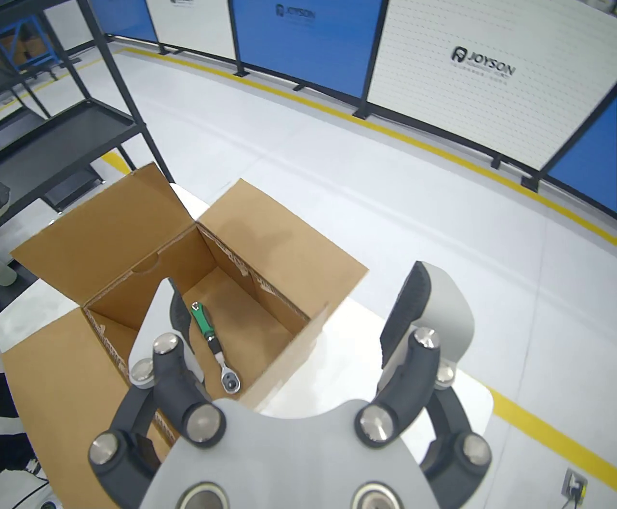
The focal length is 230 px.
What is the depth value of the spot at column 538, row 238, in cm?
about 143.7 cm

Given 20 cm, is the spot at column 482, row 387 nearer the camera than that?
no

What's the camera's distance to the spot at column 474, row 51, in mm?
about 1383 mm

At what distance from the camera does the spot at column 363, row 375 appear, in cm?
about 44.3 cm

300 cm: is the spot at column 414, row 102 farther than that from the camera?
no

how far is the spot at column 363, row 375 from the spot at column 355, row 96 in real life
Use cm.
about 234.8 cm

